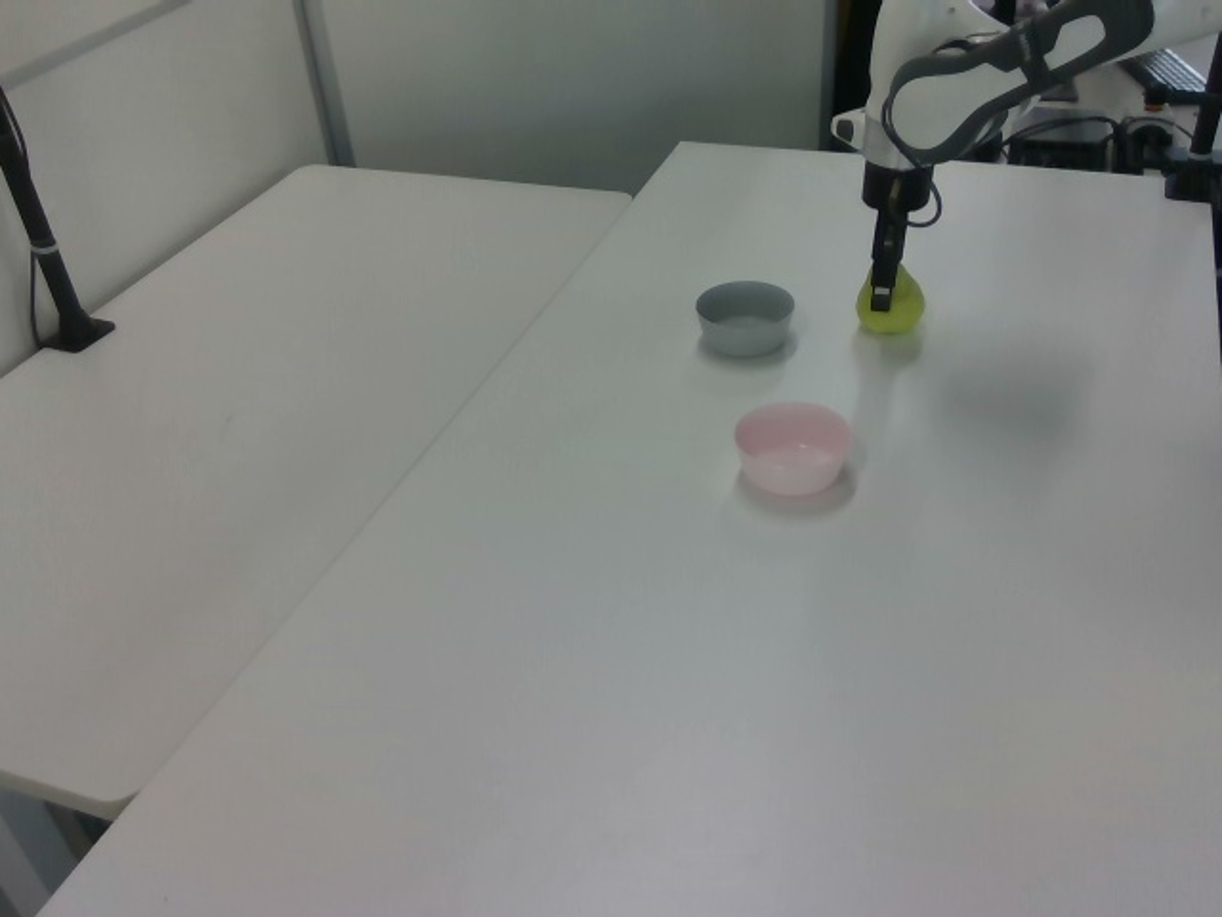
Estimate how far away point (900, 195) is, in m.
1.269
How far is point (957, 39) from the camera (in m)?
1.154
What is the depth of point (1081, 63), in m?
0.997
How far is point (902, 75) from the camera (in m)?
1.110
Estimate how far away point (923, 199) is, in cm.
128.1
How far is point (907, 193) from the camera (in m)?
1.268
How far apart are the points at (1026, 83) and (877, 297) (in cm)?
34.9
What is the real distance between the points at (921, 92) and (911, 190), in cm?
19.1
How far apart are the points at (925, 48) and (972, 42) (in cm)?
5.7
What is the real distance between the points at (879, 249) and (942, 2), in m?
0.258
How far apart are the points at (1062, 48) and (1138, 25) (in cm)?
6.2
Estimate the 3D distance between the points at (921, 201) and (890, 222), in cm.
3.9
